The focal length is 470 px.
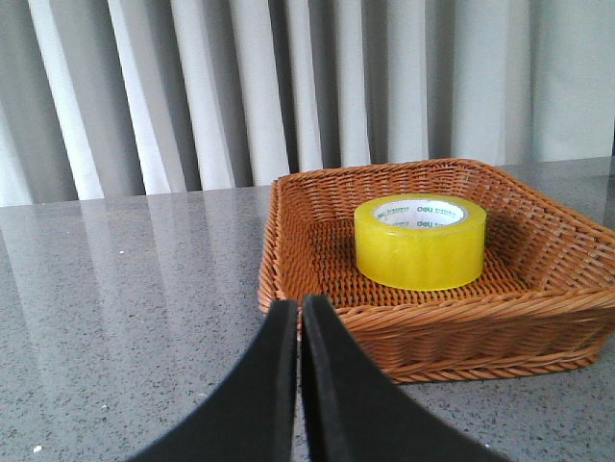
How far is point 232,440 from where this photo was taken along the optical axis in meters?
0.061

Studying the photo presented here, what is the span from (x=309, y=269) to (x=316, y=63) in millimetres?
425

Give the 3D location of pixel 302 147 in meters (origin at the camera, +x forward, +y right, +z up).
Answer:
(0.777, -0.010, 0.102)

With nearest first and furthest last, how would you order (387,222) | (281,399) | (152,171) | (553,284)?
(281,399), (553,284), (387,222), (152,171)

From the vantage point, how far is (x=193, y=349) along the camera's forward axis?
1.148 ft

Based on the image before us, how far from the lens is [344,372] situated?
7.8 cm

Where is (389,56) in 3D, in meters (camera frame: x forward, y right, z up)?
(0.731, 0.126, 0.237)

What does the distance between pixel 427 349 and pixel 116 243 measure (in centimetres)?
42.7

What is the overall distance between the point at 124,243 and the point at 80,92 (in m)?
0.293

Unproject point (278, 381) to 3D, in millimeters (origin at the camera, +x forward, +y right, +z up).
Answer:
(76, -5, -27)

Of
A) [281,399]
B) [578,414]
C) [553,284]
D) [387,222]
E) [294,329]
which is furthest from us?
[387,222]

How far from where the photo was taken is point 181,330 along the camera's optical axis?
376 millimetres

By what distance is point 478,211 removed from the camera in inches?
16.04

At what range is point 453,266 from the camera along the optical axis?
37.9 centimetres

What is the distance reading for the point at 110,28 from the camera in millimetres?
736

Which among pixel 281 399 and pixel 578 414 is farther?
pixel 578 414

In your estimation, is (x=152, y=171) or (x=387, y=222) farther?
(x=152, y=171)

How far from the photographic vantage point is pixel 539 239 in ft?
1.278

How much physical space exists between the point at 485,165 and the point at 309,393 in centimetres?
49.2

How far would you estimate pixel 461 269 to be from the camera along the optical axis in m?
0.384

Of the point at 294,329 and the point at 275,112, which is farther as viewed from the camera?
the point at 275,112

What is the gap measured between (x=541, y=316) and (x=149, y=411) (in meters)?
0.235
